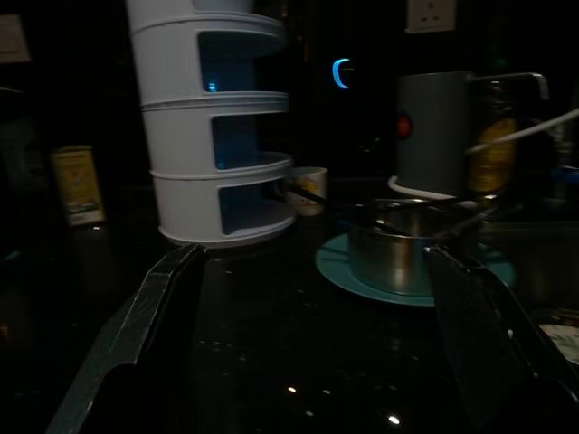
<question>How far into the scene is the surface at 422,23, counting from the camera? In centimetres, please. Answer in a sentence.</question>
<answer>The range from the camera to the surface at 422,23 is 66.6 cm.</answer>
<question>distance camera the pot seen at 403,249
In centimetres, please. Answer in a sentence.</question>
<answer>The camera is separated from the pot seen at 403,249 by 36.9 cm.</answer>
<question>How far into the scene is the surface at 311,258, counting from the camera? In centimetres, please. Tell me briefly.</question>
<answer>The depth of the surface at 311,258 is 48.9 cm.</answer>
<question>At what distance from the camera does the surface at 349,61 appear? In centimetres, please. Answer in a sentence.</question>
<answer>The distance between the camera and the surface at 349,61 comes out to 69.1 cm.</answer>
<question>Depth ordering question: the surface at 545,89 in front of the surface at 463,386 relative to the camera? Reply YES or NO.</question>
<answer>NO.</answer>
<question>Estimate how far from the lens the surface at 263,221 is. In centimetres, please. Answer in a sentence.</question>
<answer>The camera sees the surface at 263,221 at a depth of 59.7 cm.</answer>
